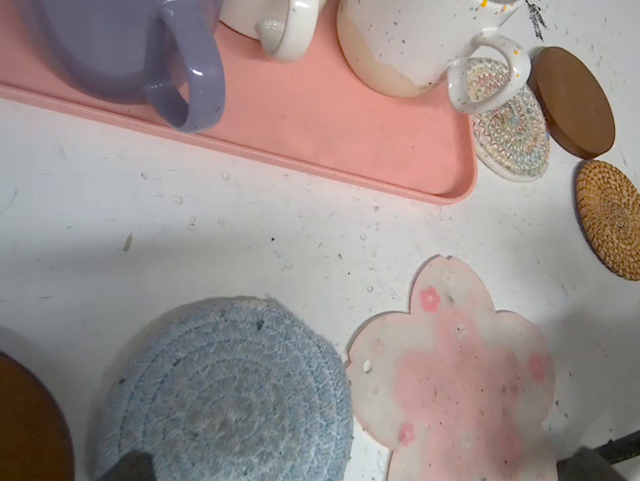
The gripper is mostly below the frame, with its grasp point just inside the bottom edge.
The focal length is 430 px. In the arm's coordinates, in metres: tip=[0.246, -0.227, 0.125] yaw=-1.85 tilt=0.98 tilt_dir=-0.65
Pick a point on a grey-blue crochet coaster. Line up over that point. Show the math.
Grey-blue crochet coaster: pixel (224, 431)
Going straight down, the gripper lands at: (230, 451)
Error right in the image ≈ -0.003 m
Error up in the image ≈ 0.007 m
Image right, in the arm's axes = (cos(yaw), sin(yaw)) = (cos(-1.85), sin(-1.85)) = (-0.276, -0.961)
Image up, in the arm's axes = (-sin(yaw), cos(yaw)) = (0.961, -0.276)
Move = error right × image right + error up × image up = -0.003 × (-0.276, -0.961) + 0.007 × (0.961, -0.276) = (0.008, 0.001) m
Target = tip + move = (0.246, -0.227) + (0.008, 0.001) = (0.254, -0.226) m
Length of the move = √(0.008² + 0.001²) = 0.008 m
Lined up before moving (within 0.02 m)? 0.008 < 0.02, so yes
